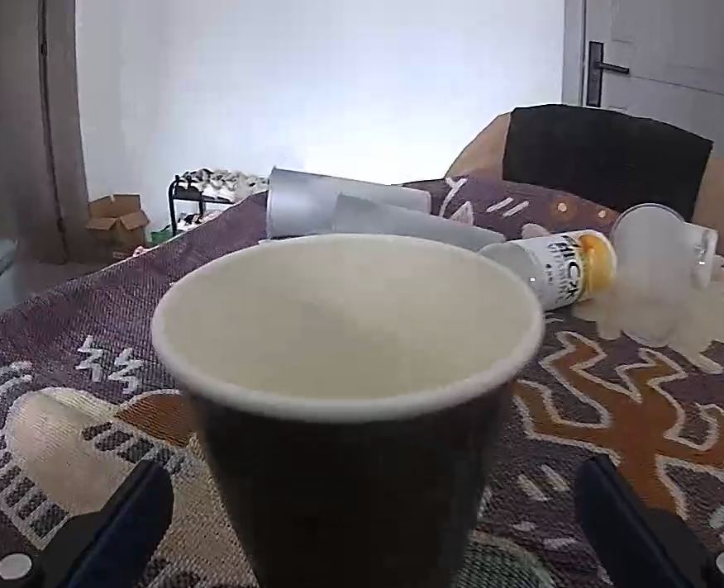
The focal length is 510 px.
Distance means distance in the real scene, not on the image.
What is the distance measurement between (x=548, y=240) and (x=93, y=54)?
2875 mm

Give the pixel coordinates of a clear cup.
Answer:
(653, 270)

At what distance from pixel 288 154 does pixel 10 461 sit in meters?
2.055

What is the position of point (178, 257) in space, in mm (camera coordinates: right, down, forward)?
(-194, -40, 511)

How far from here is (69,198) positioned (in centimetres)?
261.3

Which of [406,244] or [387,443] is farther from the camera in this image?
[406,244]

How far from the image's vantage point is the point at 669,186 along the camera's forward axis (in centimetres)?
60.9

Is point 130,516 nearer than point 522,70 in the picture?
Yes

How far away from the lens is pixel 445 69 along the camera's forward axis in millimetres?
1748

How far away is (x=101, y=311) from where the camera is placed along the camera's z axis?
1.304ft

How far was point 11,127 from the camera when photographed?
2.473 m

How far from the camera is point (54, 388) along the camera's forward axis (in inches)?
11.78

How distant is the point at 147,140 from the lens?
2.468 m

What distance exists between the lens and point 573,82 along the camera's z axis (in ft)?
5.099

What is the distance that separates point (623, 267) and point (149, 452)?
0.391 meters

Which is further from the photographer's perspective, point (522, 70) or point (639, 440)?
point (522, 70)

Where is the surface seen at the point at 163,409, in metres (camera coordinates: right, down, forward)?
(-0.120, 0.068, 0.284)

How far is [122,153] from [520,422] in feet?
9.365
